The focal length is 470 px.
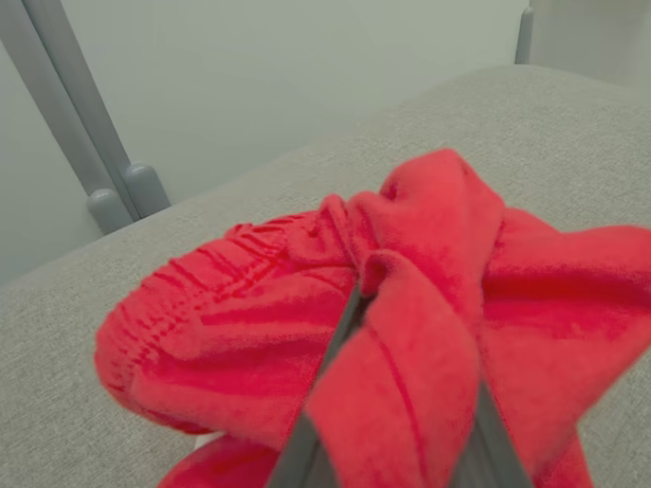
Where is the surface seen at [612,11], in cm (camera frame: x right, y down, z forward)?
(113.7, -92.9, 168.7)

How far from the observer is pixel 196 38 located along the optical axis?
0.595 metres

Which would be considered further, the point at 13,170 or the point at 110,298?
the point at 13,170

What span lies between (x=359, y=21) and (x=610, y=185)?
22.00 inches

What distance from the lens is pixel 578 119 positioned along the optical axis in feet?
1.218

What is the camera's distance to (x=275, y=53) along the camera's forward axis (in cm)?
67.1

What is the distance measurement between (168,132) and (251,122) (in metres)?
0.123

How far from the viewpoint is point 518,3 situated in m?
0.971

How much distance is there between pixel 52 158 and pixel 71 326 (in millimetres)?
359

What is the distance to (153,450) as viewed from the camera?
19.7 centimetres

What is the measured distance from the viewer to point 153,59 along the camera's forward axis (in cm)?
57.7

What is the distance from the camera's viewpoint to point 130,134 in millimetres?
602

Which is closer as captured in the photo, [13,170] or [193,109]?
[13,170]

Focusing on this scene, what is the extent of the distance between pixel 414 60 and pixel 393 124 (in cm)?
52.2

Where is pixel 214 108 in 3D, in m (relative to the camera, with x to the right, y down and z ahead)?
(-0.149, -0.186, 0.654)

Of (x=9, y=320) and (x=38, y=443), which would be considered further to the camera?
(x=9, y=320)

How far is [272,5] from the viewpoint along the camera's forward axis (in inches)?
24.96
